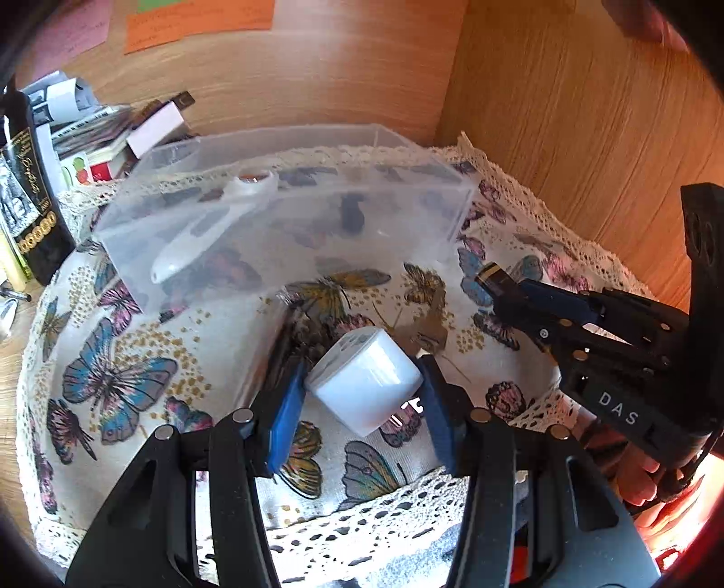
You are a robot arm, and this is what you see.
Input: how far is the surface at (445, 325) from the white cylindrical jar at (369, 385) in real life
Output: 10.8cm
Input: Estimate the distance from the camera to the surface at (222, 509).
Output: 3.9cm
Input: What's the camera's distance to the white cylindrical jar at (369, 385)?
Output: 9.6cm
